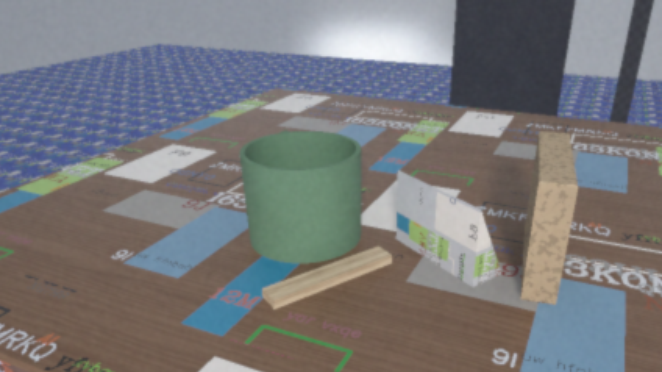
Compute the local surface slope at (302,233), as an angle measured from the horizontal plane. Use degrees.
89

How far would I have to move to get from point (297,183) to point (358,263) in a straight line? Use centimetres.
5.6

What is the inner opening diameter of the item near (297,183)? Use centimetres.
6.6

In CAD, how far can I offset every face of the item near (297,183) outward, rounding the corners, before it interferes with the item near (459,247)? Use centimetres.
2.2

